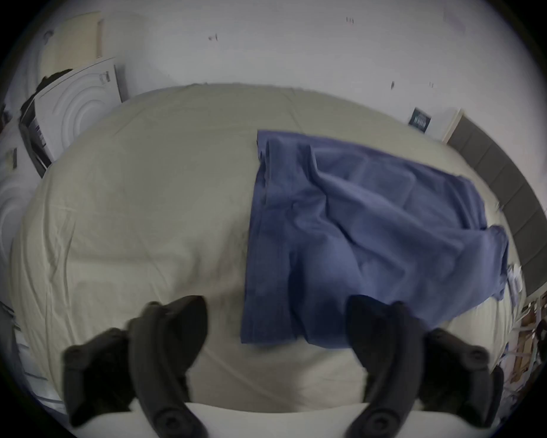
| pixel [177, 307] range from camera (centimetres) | 7 |
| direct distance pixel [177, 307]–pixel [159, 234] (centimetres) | 10 |
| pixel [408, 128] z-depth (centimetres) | 35 |
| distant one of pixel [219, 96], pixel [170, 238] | pixel [219, 96] |
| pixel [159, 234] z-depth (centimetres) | 14 |
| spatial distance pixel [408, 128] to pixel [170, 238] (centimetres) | 62 |
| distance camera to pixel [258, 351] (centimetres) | 9 |
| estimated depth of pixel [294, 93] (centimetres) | 40 |
